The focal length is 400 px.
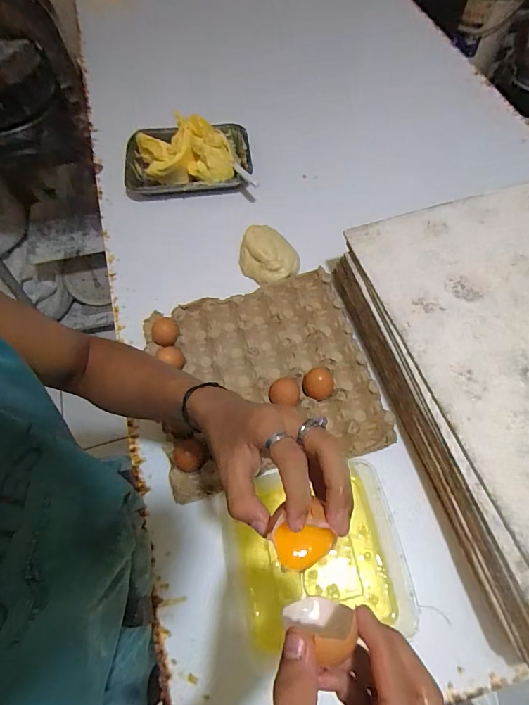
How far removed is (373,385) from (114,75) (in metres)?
1.63

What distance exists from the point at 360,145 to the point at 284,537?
168.8cm

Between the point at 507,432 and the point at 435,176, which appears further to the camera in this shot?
the point at 435,176

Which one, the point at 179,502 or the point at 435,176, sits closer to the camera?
the point at 179,502

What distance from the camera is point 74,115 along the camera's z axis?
1045 millimetres

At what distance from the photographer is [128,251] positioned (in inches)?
70.32

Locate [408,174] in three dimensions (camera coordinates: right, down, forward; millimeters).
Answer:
(490, -605, 1350)

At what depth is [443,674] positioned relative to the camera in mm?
465

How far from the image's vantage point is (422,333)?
54.7cm

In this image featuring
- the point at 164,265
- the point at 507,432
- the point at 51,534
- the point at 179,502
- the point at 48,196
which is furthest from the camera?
the point at 164,265

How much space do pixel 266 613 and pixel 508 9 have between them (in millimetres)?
2103

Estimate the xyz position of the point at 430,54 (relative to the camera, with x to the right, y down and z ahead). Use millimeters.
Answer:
(475, -855, 1138)

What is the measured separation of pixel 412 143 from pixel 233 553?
1.34 m

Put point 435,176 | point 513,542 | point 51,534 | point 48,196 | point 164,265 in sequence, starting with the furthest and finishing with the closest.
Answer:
point 164,265 → point 48,196 → point 435,176 → point 513,542 → point 51,534

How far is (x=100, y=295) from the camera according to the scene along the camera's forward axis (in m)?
1.57

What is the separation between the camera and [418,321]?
0.56 meters

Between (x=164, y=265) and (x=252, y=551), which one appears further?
(x=164, y=265)

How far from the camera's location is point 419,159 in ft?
4.26

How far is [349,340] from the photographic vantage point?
641 mm

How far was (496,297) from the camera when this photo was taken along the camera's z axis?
574 millimetres

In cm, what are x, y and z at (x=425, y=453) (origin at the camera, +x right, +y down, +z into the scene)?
(21.6, 13.6, 53.3)

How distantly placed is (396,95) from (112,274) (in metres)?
1.17

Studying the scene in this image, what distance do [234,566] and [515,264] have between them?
59.5 centimetres
